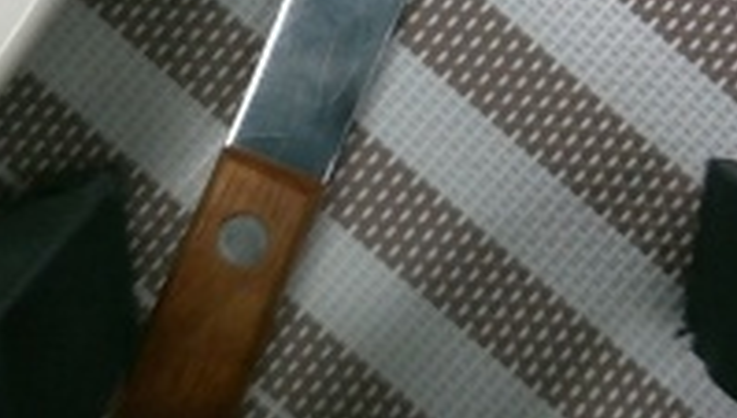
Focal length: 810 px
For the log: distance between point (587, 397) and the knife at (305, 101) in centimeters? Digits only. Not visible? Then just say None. 5.9
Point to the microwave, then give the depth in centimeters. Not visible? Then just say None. None
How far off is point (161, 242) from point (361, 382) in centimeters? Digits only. 3.5
